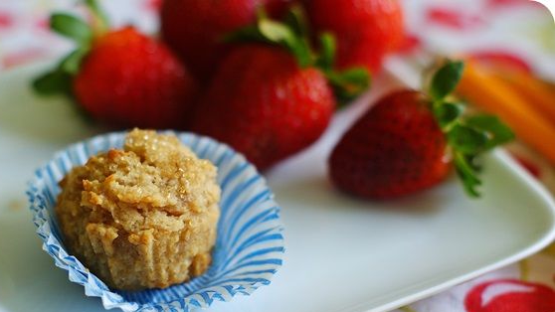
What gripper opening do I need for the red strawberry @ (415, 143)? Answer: 30 mm.
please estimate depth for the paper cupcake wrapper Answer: 318 mm.
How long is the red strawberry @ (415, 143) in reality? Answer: 50 mm.
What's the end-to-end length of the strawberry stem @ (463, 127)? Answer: 39 mm.
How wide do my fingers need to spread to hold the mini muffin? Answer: 42 mm.
